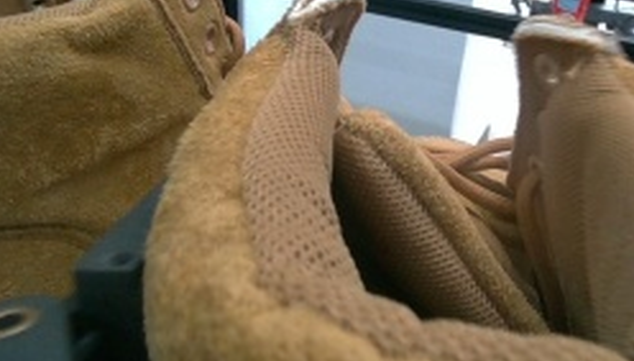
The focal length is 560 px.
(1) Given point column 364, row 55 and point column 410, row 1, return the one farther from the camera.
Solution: point column 364, row 55
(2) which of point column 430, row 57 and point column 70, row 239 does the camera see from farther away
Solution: point column 430, row 57
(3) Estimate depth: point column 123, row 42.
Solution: 13.8 cm
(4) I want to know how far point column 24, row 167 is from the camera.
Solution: 13.2 cm
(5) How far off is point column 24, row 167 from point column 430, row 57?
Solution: 149.6 cm
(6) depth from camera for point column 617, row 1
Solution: 131.7 cm
